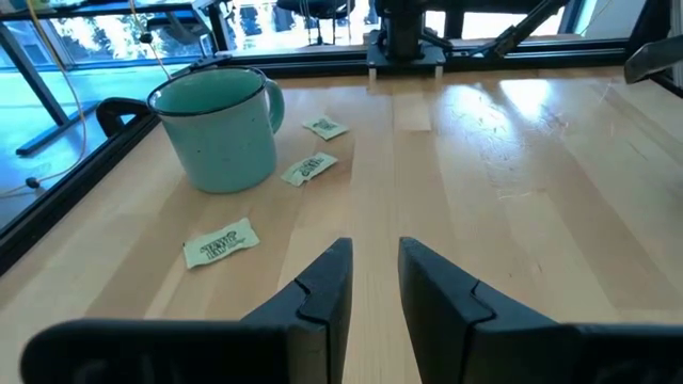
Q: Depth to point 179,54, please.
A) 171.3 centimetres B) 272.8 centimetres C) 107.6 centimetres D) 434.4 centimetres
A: B
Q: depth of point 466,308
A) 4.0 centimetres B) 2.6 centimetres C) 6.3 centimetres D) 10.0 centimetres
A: C
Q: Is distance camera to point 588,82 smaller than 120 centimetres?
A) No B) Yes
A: B
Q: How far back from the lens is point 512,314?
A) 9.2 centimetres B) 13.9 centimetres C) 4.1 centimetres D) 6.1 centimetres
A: D
